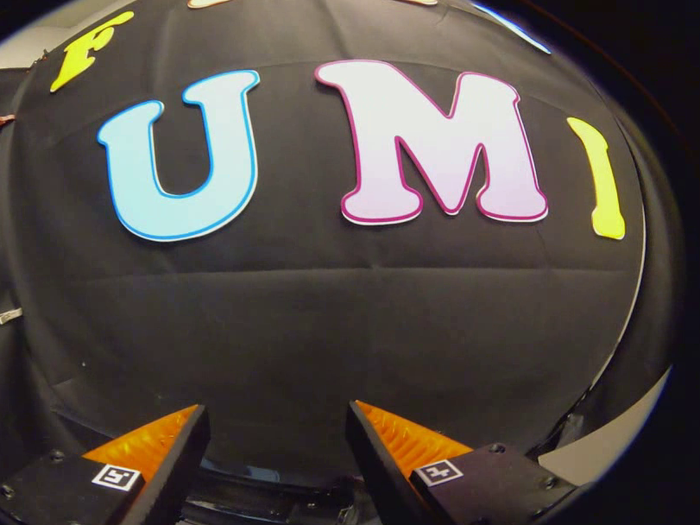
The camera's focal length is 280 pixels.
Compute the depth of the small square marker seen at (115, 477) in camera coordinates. 3.6 cm
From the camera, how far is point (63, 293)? 39.3 cm
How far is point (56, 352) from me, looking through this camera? 40.9 cm
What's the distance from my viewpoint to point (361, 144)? 36.5 cm
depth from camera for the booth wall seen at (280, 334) 42.0 cm
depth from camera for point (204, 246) 38.9 cm
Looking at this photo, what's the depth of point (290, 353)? 42.7 cm
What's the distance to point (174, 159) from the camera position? 35.6 cm
